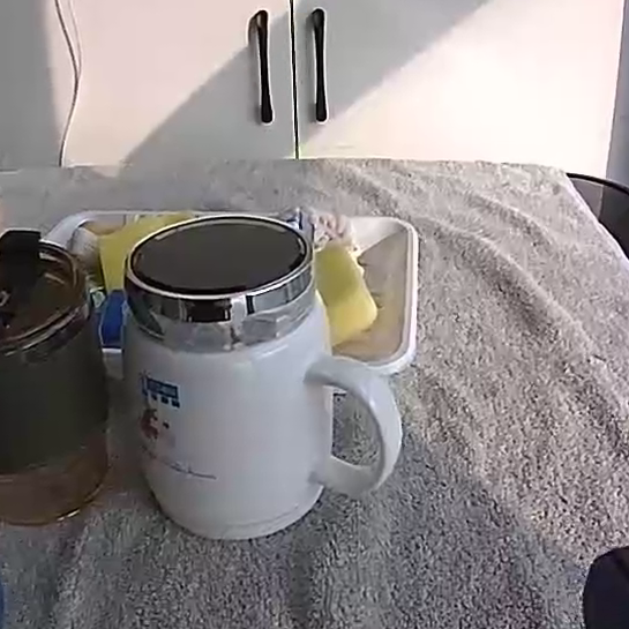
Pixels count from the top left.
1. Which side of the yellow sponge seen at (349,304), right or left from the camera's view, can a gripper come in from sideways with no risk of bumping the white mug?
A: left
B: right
B: right
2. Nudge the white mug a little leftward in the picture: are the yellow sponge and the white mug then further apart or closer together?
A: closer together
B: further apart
B: further apart
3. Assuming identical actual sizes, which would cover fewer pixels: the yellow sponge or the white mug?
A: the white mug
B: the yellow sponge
B: the yellow sponge
